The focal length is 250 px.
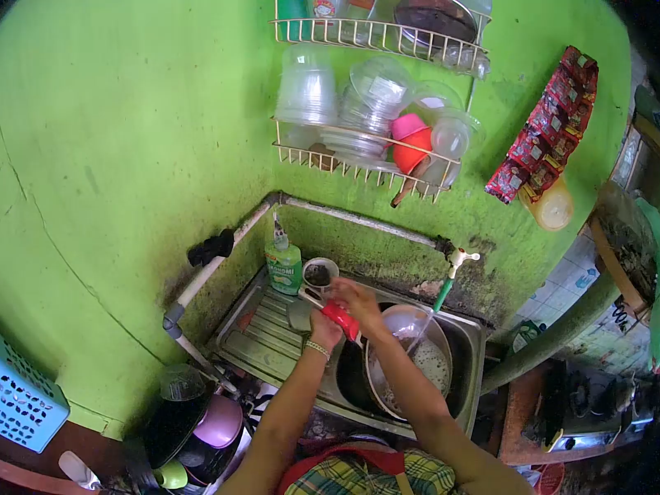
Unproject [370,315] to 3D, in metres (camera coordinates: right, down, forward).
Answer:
(0.075, 0.125, 0.450)

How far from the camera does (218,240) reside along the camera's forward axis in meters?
0.487

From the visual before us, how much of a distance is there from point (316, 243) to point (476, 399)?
665mm

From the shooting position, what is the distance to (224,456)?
1.292 feet

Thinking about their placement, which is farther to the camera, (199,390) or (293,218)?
(293,218)

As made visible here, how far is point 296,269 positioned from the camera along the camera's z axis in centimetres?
64.5

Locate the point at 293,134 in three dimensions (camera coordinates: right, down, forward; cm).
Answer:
(-7.3, -23.6, 48.7)

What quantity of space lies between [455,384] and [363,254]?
1.596ft

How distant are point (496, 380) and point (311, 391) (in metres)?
0.901

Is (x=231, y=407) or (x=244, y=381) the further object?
(x=244, y=381)

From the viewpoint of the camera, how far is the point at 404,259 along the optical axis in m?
0.673

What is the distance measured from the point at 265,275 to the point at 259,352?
0.789 ft

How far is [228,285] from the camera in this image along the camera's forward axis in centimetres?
64.6

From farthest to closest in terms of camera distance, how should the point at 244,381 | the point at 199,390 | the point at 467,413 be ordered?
the point at 244,381, the point at 467,413, the point at 199,390

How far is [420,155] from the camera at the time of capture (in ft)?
1.236

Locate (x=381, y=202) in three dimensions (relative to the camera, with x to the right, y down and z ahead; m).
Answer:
(0.122, -0.106, 0.586)

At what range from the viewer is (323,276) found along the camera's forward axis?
29.86 inches

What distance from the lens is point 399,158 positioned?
1.374 feet

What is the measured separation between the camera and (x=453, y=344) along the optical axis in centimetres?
68.1

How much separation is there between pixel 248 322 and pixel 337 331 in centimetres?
28.1

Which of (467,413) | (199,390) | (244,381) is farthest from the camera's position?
(244,381)

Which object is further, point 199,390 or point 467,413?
point 467,413

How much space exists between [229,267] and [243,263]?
7.8 cm
